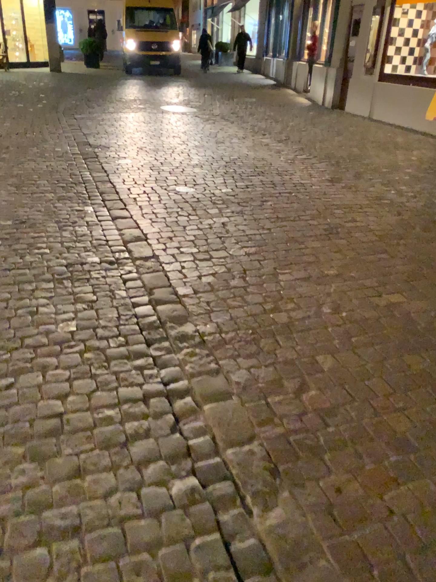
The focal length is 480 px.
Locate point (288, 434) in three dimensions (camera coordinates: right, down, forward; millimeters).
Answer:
(263, 552, 1774)

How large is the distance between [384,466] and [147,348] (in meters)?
1.12

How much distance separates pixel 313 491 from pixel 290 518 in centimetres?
14

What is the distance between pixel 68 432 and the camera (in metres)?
1.72

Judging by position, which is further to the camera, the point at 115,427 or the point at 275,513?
the point at 115,427

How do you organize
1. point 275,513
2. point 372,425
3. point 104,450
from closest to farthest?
point 275,513, point 104,450, point 372,425

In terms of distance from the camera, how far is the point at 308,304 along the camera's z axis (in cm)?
264

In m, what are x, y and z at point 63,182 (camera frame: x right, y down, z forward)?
(-1.46, -0.98, 4.57)

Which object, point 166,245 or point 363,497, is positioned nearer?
point 363,497

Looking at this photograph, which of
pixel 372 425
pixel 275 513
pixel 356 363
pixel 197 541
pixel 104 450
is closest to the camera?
pixel 197 541

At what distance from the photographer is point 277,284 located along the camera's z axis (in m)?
2.85

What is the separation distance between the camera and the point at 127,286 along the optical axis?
108 inches

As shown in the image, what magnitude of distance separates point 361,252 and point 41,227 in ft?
7.58

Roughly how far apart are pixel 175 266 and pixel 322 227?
1381mm

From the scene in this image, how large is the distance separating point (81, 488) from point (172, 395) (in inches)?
21.3

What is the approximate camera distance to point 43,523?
4.53 feet

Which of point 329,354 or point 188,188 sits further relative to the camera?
point 188,188

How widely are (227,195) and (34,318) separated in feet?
8.20

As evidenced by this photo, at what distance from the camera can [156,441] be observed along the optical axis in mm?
1720

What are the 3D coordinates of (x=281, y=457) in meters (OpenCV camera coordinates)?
(0.23, 0.60, 1.68)

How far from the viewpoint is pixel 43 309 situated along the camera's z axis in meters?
2.46

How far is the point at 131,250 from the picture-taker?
3.22 m

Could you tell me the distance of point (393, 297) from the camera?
275 centimetres
